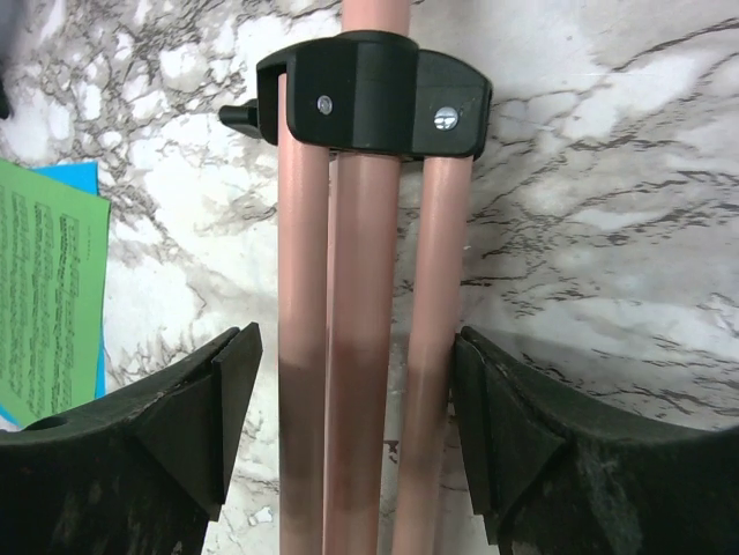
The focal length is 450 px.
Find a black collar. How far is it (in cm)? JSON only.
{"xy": [370, 94], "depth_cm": 10.8}
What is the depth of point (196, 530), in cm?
9.9
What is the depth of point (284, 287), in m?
0.121
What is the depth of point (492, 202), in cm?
14.3
